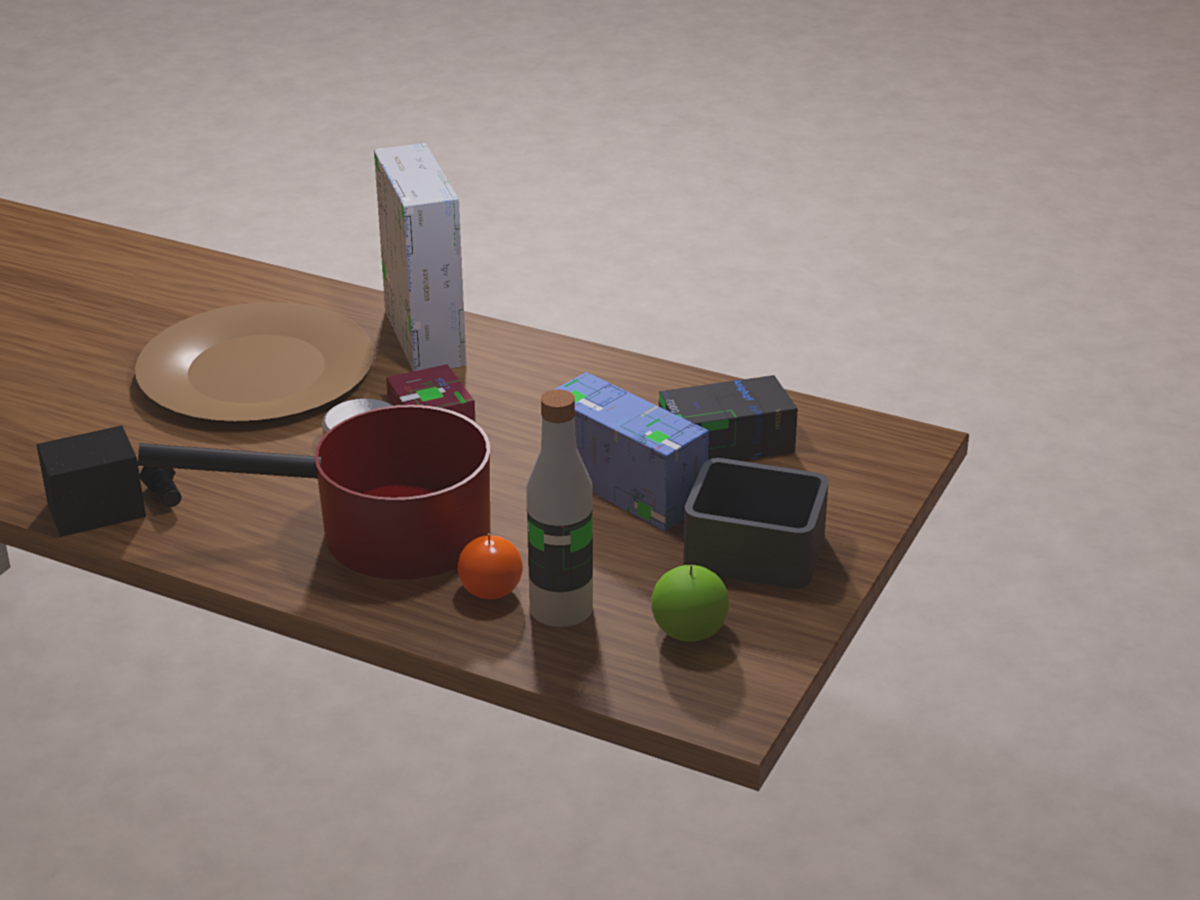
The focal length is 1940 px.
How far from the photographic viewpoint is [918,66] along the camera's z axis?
15.555 ft

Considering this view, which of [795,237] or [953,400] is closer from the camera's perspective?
[953,400]

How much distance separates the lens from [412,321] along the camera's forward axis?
7.095 ft

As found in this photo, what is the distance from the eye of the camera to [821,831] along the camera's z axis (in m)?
2.516

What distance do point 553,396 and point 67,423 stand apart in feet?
2.202

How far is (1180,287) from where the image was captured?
12.383ft

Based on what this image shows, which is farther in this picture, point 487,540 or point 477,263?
point 477,263

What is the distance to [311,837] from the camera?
2.509 metres

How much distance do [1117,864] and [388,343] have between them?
1.132 meters

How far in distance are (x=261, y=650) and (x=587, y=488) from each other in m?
1.216

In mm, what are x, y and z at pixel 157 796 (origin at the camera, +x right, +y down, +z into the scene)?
(-587, 459, 2574)

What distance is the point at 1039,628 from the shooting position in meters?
2.873

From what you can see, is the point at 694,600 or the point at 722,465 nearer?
the point at 694,600

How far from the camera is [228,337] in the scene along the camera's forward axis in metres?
2.261

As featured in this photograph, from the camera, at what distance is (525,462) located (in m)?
2.045

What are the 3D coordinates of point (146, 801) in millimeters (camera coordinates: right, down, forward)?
(-599, 464, 2566)

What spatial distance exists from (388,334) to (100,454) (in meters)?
0.452
